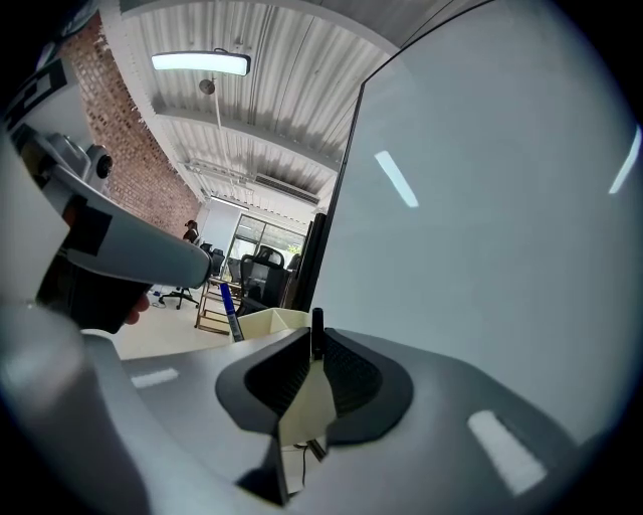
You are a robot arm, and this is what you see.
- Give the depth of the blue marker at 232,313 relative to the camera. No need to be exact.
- Approximately 13 cm.
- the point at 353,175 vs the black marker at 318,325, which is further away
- The point at 353,175 is further.
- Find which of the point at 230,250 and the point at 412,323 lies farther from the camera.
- The point at 230,250 sits farther back.
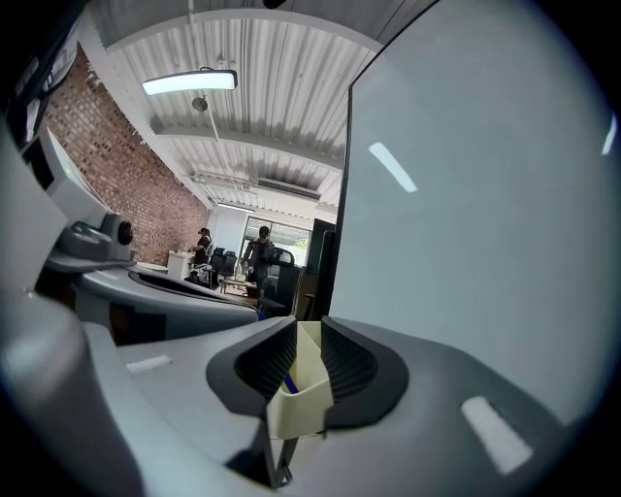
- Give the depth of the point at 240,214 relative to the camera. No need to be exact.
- Approximately 433 cm.
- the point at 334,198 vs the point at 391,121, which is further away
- The point at 334,198 is further.
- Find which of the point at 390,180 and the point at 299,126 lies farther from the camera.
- The point at 299,126 sits farther back.
